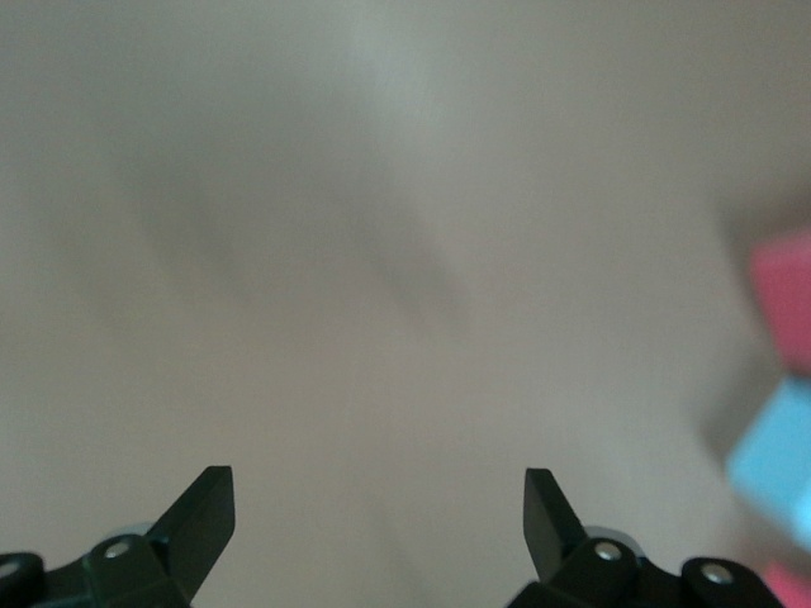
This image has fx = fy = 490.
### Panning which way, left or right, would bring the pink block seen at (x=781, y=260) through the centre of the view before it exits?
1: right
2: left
1

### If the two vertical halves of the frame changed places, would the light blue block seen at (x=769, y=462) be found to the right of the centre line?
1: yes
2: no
2

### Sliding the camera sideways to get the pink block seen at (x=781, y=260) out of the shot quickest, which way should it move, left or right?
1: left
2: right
1

